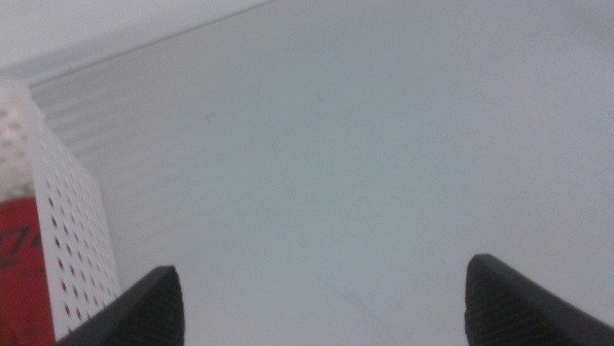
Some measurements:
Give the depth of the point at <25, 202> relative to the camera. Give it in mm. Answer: 396 mm
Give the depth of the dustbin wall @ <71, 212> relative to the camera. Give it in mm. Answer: 329 mm
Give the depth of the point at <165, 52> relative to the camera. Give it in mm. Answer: 528 mm
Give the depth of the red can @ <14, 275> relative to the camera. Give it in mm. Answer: 357 mm
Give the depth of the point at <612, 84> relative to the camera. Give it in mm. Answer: 469 mm
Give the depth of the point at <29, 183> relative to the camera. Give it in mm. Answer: 411 mm
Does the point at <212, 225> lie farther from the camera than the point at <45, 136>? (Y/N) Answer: Y
